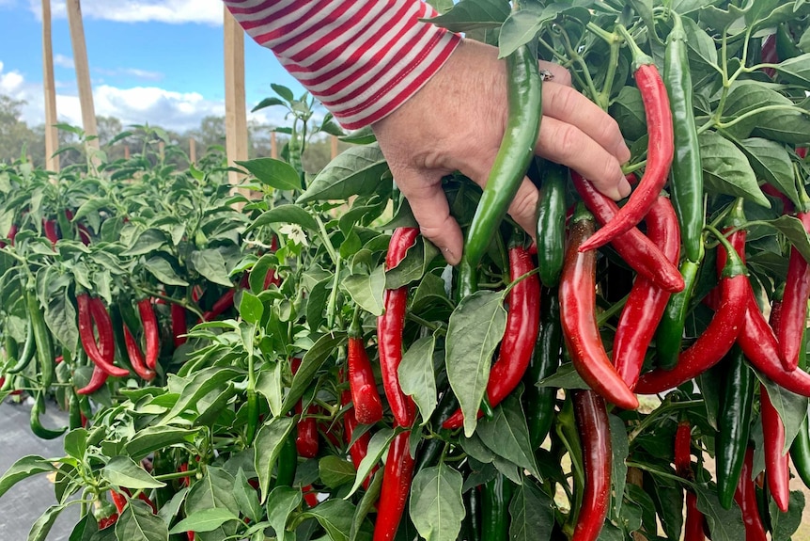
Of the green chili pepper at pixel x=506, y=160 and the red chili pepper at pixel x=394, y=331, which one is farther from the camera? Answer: red chili pepper
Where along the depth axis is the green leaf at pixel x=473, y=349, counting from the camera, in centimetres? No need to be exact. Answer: 42
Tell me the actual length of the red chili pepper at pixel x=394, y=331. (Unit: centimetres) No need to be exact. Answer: 11
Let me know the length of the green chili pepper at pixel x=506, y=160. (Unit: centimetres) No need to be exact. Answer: 12
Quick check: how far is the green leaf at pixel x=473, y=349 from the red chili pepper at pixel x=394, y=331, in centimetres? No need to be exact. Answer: 7
